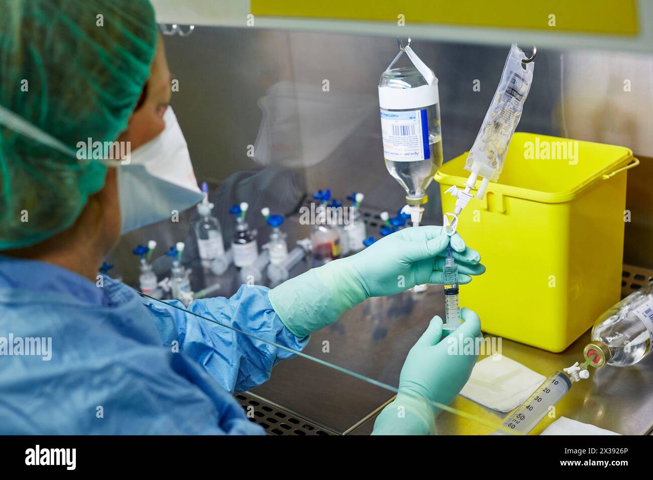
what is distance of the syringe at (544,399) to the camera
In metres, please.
Roughly 1.260m from the viewpoint.
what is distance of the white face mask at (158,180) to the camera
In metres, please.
Roughly 1.121m from the viewpoint.
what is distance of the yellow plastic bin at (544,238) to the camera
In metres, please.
Roughly 1.308m from the viewpoint.
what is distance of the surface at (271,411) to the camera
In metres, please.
Roughly 1.382m from the viewpoint.
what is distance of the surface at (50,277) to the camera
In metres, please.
Roughly 1.068m from the viewpoint.
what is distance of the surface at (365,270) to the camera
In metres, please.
Roughly 1.293m from the viewpoint.
